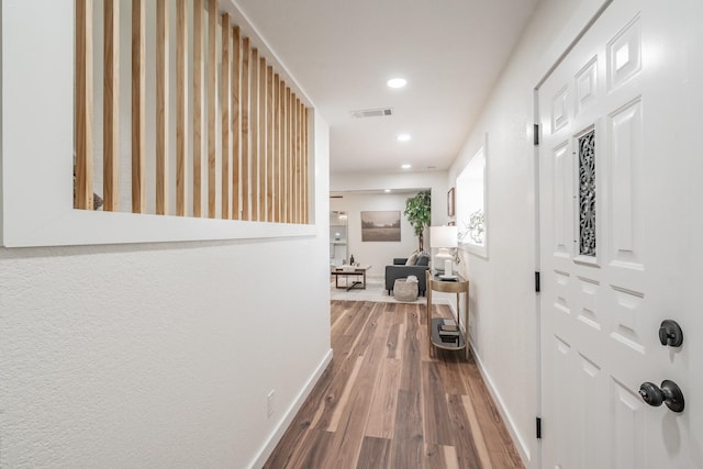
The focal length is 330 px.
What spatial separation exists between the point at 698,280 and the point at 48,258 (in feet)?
4.83

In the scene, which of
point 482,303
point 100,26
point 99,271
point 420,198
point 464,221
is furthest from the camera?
point 420,198

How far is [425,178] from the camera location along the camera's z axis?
6.19 m

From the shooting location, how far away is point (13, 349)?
671 millimetres

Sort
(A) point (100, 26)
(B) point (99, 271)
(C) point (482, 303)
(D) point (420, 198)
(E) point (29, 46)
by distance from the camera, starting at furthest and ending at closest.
(D) point (420, 198) → (C) point (482, 303) → (A) point (100, 26) → (B) point (99, 271) → (E) point (29, 46)

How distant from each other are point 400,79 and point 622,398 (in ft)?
7.20

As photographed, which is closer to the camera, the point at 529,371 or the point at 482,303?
the point at 529,371

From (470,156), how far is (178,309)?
10.8 ft

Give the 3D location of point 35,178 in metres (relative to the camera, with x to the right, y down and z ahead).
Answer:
(-0.68, -0.12, 0.71)

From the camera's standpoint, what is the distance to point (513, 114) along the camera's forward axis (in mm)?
2023

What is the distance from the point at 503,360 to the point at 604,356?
1274mm

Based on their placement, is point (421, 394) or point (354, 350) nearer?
point (421, 394)

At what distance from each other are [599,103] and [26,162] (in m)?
1.61

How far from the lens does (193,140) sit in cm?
134

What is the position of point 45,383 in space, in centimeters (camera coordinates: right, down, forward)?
(-69, 34, 73)

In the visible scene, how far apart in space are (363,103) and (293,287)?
1687 millimetres

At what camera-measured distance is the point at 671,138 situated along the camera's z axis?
81 centimetres

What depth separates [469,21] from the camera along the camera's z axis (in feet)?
5.69

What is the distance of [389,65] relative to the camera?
86.0 inches

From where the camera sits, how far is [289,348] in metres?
2.18

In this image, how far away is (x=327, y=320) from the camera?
124 inches

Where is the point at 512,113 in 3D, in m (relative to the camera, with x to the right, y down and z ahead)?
(1.01, -0.76, 2.04)

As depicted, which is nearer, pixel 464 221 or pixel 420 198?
pixel 464 221
